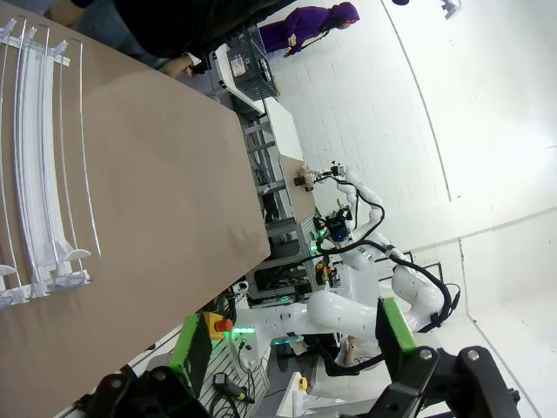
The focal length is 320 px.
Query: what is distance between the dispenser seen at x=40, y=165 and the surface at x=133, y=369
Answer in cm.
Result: 47.7
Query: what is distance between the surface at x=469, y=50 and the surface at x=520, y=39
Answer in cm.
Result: 85.9
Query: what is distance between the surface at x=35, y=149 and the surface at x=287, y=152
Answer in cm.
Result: 249.6
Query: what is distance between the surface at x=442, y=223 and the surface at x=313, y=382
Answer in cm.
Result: 237.6
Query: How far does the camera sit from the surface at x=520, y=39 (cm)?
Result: 272.9
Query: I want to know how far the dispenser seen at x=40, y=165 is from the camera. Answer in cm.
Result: 34.9
